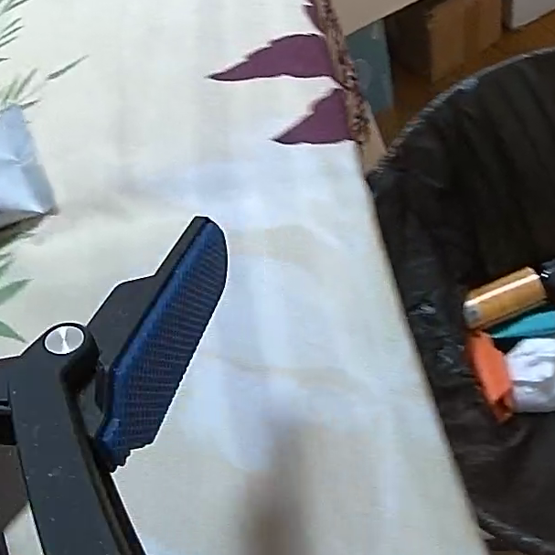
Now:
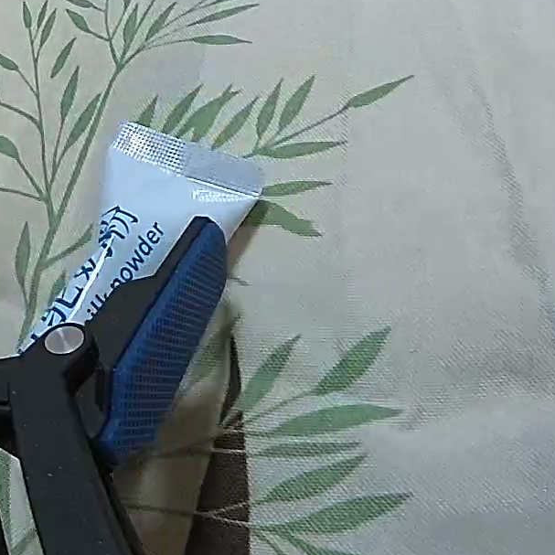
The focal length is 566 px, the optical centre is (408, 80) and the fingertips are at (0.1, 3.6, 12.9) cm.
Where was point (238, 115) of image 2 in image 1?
out of view
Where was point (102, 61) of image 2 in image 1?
out of view
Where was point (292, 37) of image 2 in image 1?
[31, 50]
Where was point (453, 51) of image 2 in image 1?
[117, 34]
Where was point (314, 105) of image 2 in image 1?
[32, 84]
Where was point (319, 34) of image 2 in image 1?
[46, 44]
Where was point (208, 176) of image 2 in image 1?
out of view
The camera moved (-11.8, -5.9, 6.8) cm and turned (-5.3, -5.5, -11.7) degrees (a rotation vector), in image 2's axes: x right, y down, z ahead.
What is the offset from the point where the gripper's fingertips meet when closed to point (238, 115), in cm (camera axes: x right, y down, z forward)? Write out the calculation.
Same point in image 1: out of view, so can't triangulate
Depth: about 16.0 cm
Right of the camera: about -5.0 cm
Down from the camera: about 1.0 cm
From the fingertips = (right, down, depth) - fingertips = (-5.0, 1.0, 16.0) - (0.1, 3.6, 12.9) = (-5.1, -2.6, 3.1) cm
If I closed now, would that point be between the fingertips? no
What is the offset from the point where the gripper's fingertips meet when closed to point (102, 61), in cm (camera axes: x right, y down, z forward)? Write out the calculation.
Same point in image 1: out of view, so can't triangulate
Depth: about 17.3 cm
Right of the camera: about -10.4 cm
Down from the camera: about -0.6 cm
From the fingertips = (right, down, depth) - fingertips = (-10.4, -0.6, 17.3) - (0.1, 3.6, 12.9) = (-10.5, -4.2, 4.4) cm
If I closed now, would that point be between the fingertips? no
